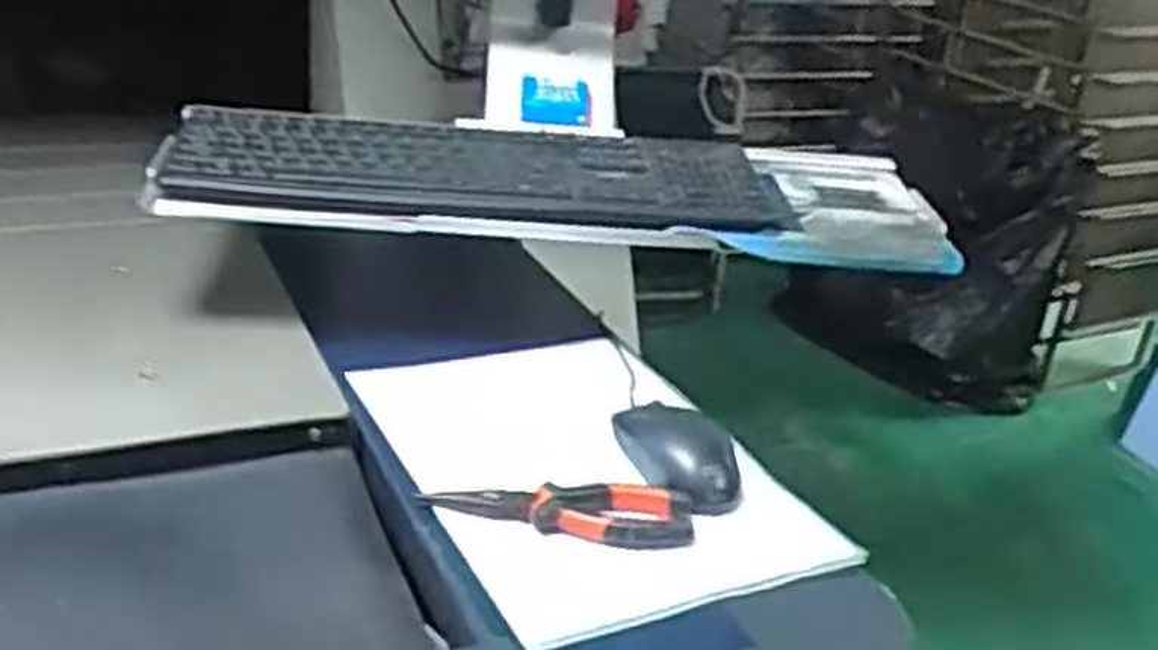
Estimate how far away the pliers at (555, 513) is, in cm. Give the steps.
Edge pixels: (426, 504), (689, 504)
Real span across the line of sight: about 15.1 cm
Span in the image = 689 - 426 = 263 px
Focal length: about 1170 px
Distance from the camera = focal length * real span / span in the image = 1170 * 15.1 / 263 = 67.2 cm
